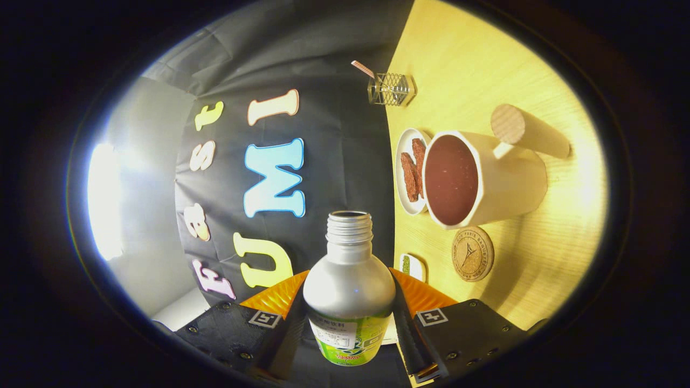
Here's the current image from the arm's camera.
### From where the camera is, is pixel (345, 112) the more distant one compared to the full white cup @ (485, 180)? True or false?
true

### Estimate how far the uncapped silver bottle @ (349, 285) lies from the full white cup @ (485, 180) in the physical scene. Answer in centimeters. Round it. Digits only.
10

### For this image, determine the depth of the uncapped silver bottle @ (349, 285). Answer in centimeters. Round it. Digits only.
9

